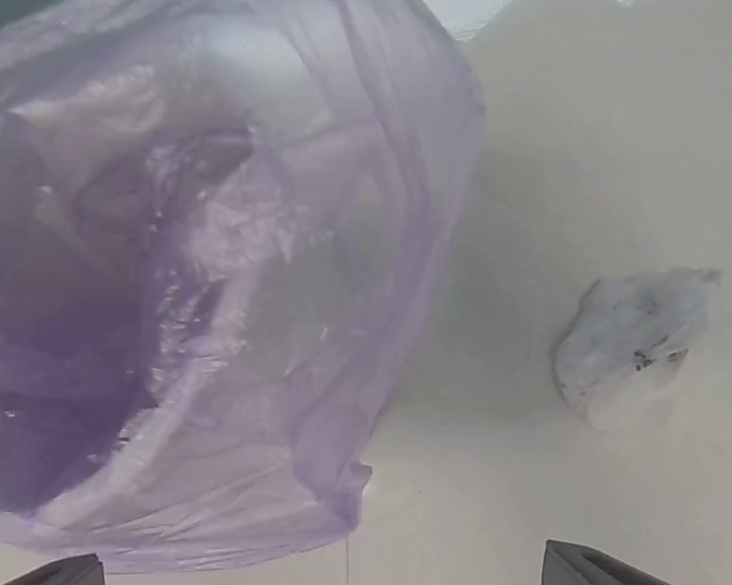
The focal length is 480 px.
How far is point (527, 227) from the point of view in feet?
1.246

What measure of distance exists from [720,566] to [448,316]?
0.260 metres

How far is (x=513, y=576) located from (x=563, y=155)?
1.093 ft

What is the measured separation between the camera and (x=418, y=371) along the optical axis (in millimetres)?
357

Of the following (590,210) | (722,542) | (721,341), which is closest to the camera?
(722,542)

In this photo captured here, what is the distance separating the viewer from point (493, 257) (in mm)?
378

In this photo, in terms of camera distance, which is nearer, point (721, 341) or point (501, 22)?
point (721, 341)

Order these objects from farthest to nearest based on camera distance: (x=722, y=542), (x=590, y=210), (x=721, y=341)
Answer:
(x=590, y=210), (x=721, y=341), (x=722, y=542)

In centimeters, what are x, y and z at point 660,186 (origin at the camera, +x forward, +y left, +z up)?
(36.4, -24.4, 9.0)

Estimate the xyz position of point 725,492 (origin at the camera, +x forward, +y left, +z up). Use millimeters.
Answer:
(258, -239, -125)

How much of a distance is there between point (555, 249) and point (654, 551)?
0.227 metres

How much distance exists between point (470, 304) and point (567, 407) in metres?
0.105

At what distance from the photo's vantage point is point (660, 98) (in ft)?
1.314

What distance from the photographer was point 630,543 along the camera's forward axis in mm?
261

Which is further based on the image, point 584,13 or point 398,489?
point 584,13

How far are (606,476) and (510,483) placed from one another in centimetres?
6.3

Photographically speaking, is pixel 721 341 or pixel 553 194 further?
pixel 553 194

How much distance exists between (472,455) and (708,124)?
1.192 feet

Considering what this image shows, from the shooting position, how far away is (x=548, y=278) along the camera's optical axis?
1.174 feet

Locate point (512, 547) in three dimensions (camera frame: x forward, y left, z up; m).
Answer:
(0.277, -0.097, -0.161)

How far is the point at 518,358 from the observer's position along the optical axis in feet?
1.118

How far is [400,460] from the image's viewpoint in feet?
1.078

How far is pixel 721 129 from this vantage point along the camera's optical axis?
37.3 cm
